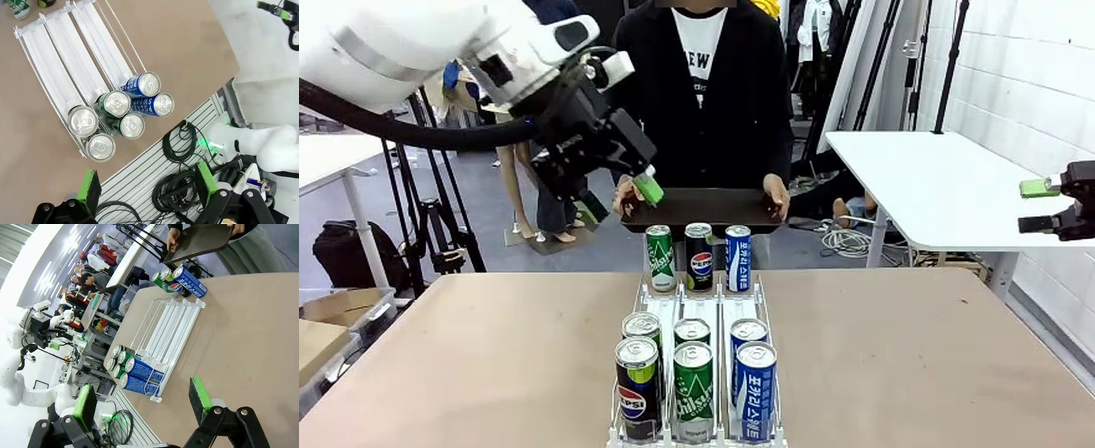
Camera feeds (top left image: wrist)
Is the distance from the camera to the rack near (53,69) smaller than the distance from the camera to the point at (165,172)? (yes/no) Yes
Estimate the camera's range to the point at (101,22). Its depth is about 44.0 centimeters.
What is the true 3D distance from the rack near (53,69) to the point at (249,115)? About 206.3 centimeters.
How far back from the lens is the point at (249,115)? The point at (249,115) sits about 188.6 centimeters away.
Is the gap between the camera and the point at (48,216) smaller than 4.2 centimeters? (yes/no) No
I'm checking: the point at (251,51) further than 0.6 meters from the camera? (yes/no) Yes
